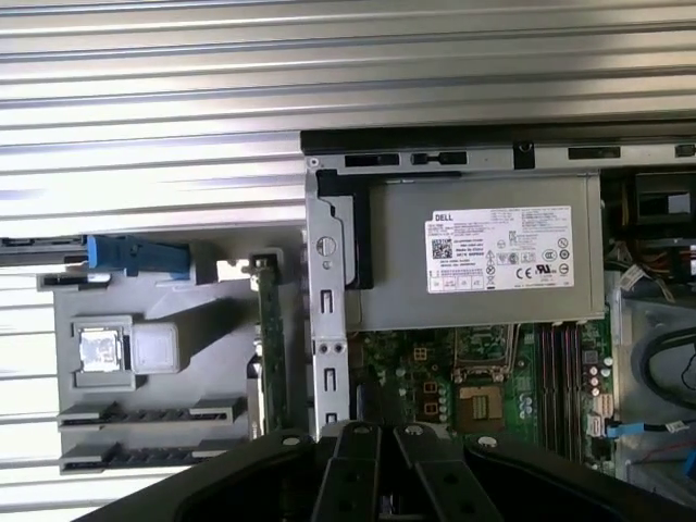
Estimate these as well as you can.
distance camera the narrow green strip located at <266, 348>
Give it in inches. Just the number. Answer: 11.9
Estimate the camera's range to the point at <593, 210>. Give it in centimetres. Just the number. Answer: 22.5
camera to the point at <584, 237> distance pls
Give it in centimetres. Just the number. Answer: 22.5
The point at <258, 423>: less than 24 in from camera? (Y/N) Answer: Y.
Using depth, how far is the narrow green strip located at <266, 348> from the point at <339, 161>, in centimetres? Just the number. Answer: 15.2
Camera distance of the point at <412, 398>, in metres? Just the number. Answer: 0.367
